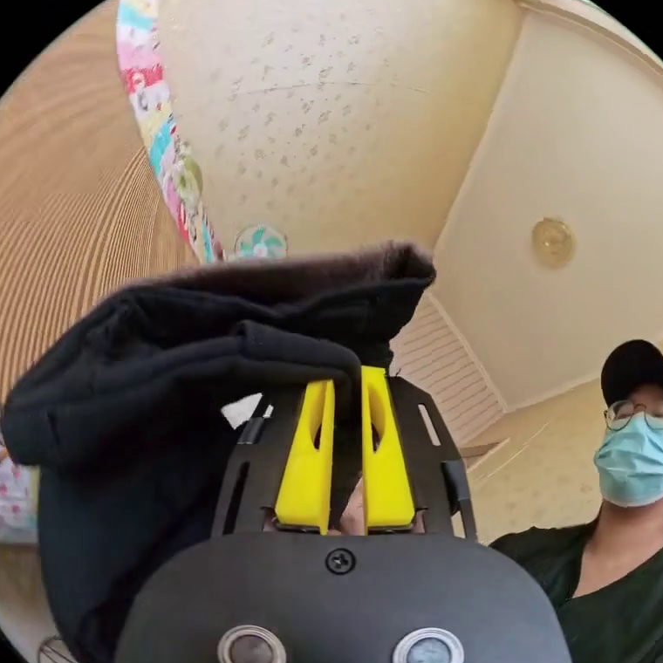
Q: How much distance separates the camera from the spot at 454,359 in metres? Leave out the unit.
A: 3.06
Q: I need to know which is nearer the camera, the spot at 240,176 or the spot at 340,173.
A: spot at 240,176
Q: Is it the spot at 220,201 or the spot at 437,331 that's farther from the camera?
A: spot at 437,331
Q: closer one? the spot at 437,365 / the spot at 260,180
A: spot at 260,180
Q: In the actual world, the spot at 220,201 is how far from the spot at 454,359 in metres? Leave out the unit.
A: 3.17
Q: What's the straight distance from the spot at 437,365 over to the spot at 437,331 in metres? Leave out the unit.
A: 0.52
